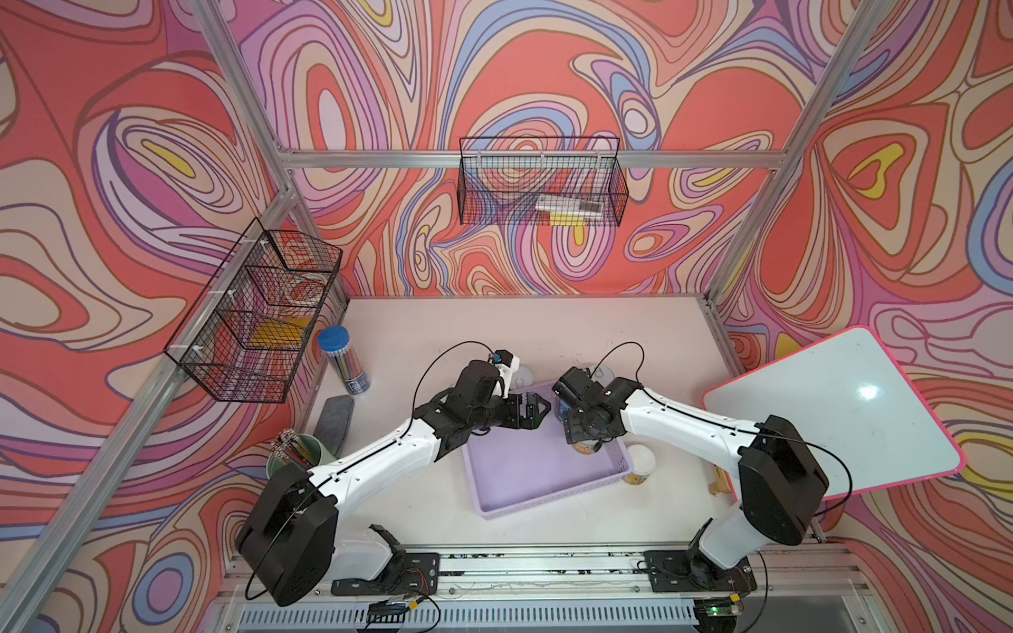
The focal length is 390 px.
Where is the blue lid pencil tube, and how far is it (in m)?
(358, 381), 0.971 m
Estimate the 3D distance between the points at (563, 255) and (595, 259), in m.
0.100
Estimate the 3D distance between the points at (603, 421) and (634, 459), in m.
0.274
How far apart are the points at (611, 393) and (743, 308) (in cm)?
72.2
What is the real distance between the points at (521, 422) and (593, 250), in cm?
62.6
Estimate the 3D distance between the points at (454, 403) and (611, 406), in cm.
25.5
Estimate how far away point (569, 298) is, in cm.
125.4
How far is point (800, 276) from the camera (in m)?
0.887
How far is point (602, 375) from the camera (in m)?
0.974
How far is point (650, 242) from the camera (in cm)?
112.2
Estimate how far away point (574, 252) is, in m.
1.149
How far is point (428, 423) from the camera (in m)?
0.588
